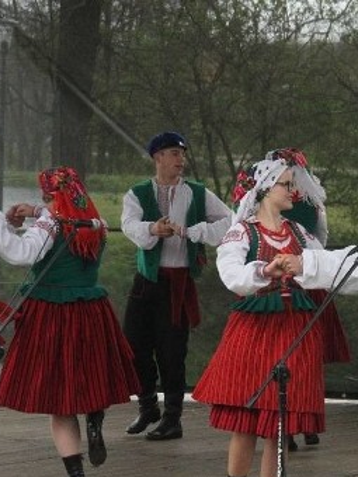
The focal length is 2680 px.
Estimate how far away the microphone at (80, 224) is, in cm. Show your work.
Opposite edges: (61, 222), (107, 226)
Physical size across the view ≈ 18.3 cm
Apparent size = √((107 - 61)² + (226 - 222)²) = 46 px
Distance = focal length × physical size / apparent size = 2680 × 18.3 / 46 = 1066.2 cm
